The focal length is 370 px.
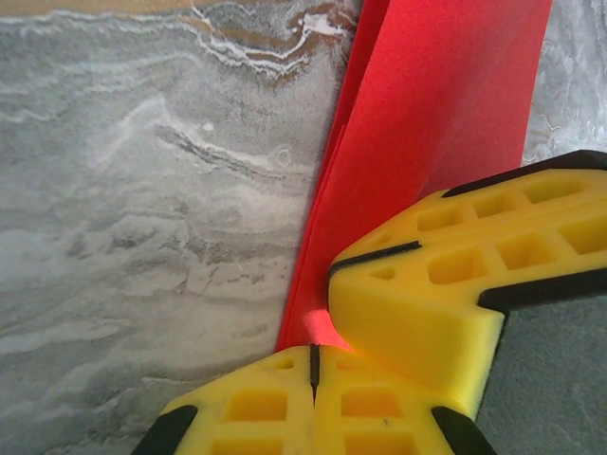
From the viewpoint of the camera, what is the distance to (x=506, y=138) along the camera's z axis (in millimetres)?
130

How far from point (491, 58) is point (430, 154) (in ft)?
0.125

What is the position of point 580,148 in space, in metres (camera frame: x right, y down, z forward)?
(0.146, -0.043, 0.197)

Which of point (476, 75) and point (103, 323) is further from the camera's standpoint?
point (476, 75)

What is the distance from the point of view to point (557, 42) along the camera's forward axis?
0.148 meters

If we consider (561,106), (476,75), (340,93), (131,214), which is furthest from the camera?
(561,106)

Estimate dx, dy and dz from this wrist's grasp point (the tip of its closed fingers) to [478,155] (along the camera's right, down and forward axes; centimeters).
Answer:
(5.4, -5.8, 2.7)

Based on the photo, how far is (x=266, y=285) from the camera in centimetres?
8.1

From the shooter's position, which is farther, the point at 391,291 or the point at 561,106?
the point at 561,106

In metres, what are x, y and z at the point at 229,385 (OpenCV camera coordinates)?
(-0.015, 0.030, 0.070)

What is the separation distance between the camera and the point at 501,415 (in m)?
0.064

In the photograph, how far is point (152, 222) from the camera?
62mm

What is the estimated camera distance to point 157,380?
0.069 meters

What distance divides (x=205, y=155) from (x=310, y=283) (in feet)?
0.127

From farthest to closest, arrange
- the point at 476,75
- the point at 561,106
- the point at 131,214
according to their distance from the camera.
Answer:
the point at 561,106, the point at 476,75, the point at 131,214

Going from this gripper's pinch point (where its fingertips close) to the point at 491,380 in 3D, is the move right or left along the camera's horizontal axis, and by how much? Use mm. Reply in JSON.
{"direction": "right", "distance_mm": 29}

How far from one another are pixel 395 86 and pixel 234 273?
0.189ft

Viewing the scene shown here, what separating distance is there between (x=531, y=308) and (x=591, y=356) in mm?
12

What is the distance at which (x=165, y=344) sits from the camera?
6.9 cm

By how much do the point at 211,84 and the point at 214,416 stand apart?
5.5 centimetres

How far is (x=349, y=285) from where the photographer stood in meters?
0.078

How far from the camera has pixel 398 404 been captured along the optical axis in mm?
65

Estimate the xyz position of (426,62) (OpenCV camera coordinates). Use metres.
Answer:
(0.030, -0.042, 0.093)

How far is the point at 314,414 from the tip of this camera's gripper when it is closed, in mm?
33

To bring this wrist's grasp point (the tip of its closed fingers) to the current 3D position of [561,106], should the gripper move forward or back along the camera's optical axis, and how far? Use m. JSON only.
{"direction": "forward", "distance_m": 0.073}

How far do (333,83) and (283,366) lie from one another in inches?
2.43

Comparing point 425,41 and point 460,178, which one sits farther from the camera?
point 460,178
